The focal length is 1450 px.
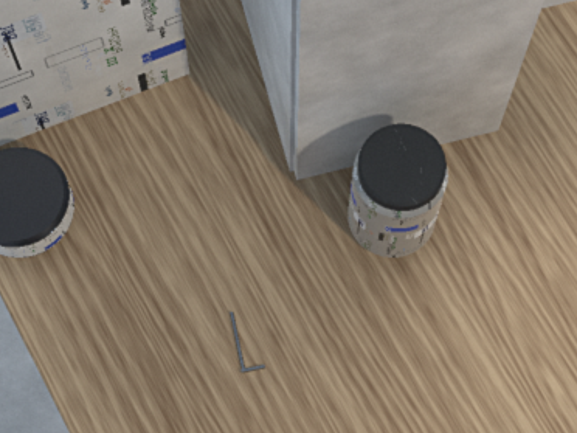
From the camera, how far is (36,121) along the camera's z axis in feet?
3.923

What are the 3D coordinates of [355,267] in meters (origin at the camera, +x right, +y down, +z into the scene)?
(0.055, 0.041, 1.175)

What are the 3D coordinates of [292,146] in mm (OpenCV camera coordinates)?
(3, -55, 1152)

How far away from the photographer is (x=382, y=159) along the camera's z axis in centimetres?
107.6

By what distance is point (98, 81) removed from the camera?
1176mm

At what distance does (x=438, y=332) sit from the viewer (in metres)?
1.157

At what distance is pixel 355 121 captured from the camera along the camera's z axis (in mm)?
1116

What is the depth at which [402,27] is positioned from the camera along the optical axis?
980 millimetres

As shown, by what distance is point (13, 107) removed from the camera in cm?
115.7

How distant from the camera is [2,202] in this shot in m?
1.155

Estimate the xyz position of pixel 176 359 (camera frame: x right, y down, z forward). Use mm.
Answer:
(-89, 113, 1149)

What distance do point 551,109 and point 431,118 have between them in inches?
5.11

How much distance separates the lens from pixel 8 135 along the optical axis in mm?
1198
